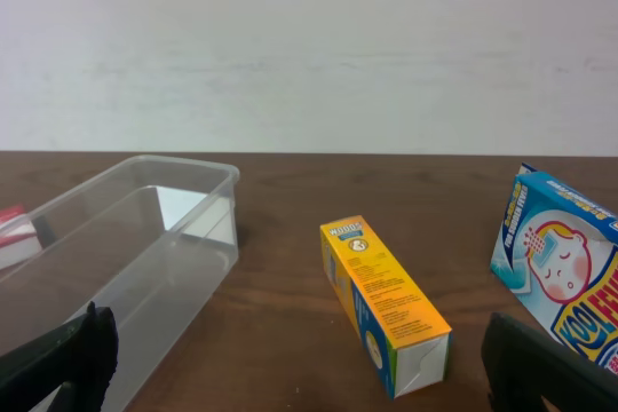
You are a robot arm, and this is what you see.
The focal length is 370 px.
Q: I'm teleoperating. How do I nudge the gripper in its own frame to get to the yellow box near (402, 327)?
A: 2.6 inches right; 3.8 inches down; 4.3 inches forward
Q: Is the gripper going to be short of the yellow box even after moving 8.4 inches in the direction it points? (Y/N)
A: N
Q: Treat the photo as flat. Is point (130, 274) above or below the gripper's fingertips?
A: Above
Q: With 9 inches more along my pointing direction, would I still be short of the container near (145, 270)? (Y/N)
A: N
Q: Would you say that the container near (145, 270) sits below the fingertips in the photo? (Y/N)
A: N
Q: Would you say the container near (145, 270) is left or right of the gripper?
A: Left
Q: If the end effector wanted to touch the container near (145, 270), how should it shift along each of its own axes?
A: 4.0 inches left; 2.8 inches down; 5.2 inches forward
